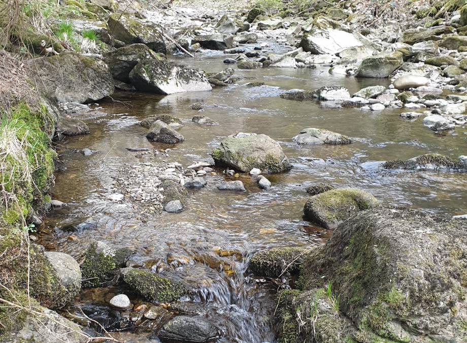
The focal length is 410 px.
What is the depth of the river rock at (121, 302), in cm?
318.6
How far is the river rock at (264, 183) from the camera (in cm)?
588.3
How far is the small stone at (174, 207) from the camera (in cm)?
496.1
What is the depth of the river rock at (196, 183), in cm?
580.5
